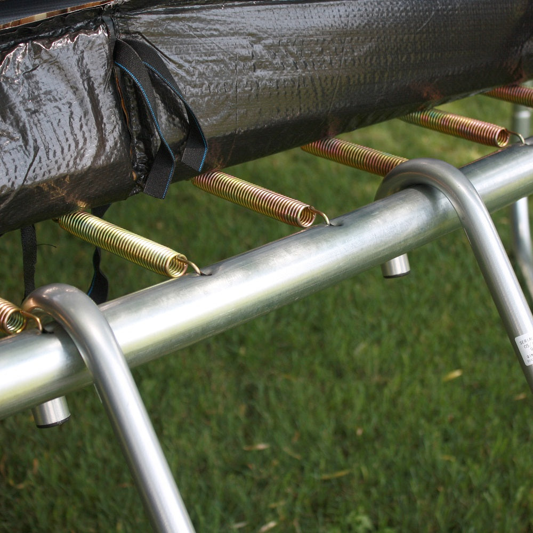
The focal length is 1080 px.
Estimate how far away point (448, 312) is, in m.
2.61
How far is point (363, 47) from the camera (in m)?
1.33
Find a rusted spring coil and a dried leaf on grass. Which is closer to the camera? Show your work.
Rusted spring coil: pixel (126, 244), depth ≈ 112.7 cm
Dried leaf on grass: pixel (335, 475), depth ≈ 210.5 cm
Comparison: 112.7 < 210.5
Closer to the camera: rusted spring coil
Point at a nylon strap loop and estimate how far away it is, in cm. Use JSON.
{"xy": [141, 73], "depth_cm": 116.1}
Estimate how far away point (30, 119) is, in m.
1.12
